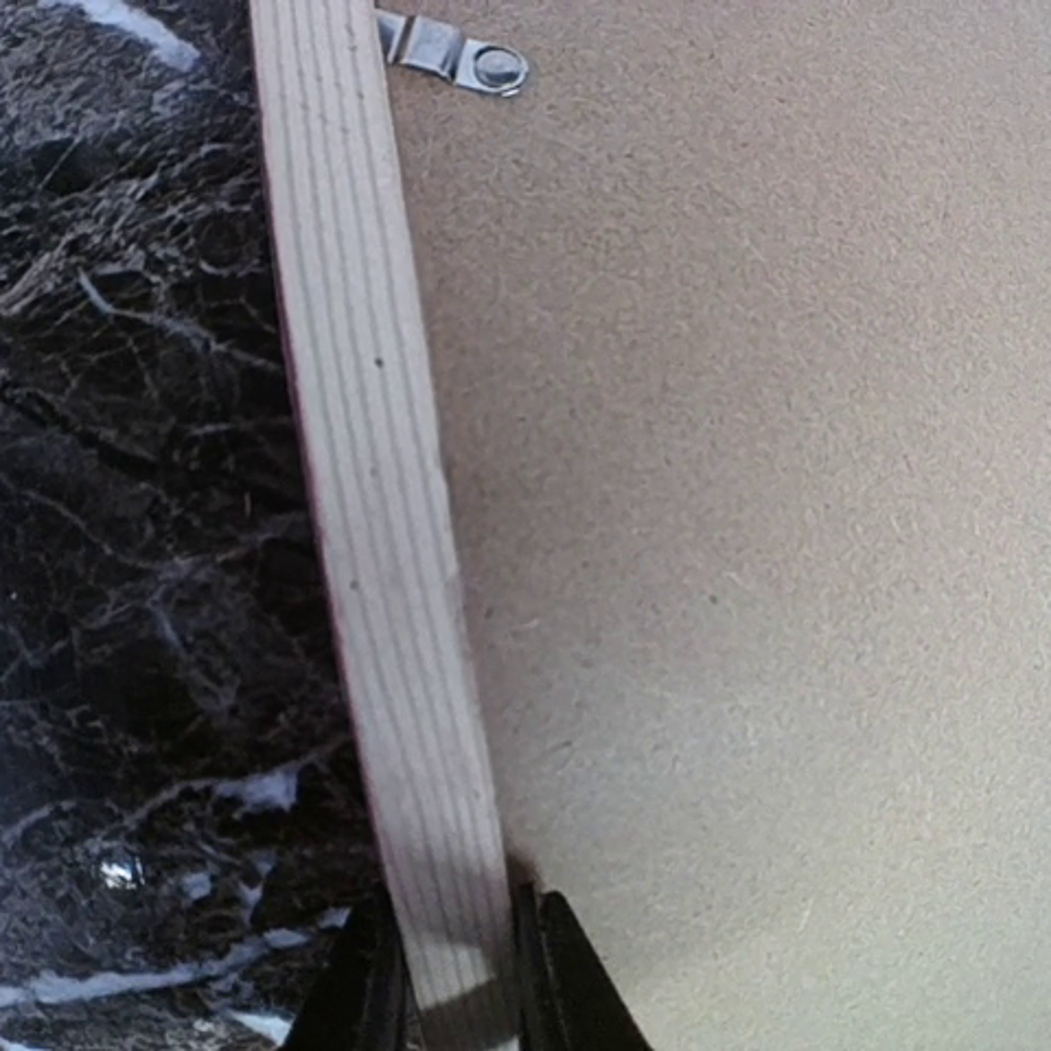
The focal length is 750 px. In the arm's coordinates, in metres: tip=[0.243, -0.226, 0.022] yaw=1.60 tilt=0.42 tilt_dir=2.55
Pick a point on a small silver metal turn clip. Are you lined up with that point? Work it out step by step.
Small silver metal turn clip: pixel (428, 44)
Going straight down, the gripper lands at: (448, 897)
Offset right in the picture ≈ 0.000 m
Offset up in the picture ≈ 0.120 m
Picture right, in the arm's axes = (cos(yaw), sin(yaw)) = (cos(1.60), sin(1.60)) = (-0.029, 1.000)
Picture up, in the arm's axes = (-sin(yaw), cos(yaw)) = (-1.000, -0.029)
Move = offset right × picture right + offset up × picture up = 0.000 × (-0.029, 1.000) + 0.120 × (-1.000, -0.029) = (-0.120, -0.003) m
New position = tip + move = (0.243, -0.226) + (-0.120, -0.003) = (0.123, -0.229) m
Distance to move = √((-0.120)² + (-0.003)²) = 0.120 m
Lined up (within 0.02 m)? 0.120 ≥ 0.02, so no
